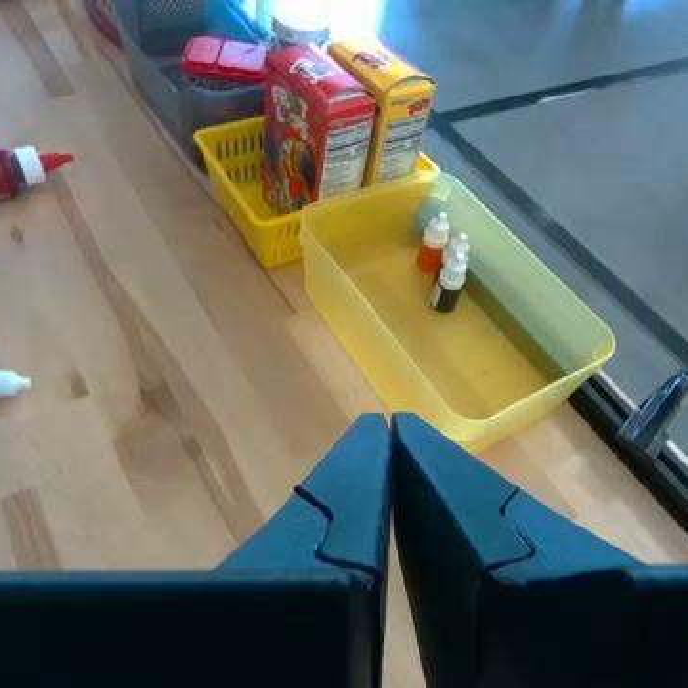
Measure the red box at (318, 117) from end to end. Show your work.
True span ≈ 9.5 cm
Opposite edges: (316, 198), (320, 49)
Span in the image = √((320 − 316)² + (198 − 49)²) = 149 px
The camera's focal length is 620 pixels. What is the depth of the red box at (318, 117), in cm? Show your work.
Depth = focal length × true span / span in the image = 620 × 9.5 / 149 = 39.5 cm
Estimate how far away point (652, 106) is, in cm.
239.5
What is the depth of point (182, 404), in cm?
37.4
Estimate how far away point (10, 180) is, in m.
0.450
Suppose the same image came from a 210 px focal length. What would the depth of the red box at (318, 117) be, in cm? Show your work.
Depth = focal length × true span / span in the image = 210 × 9.5 / 149 = 13.4 cm
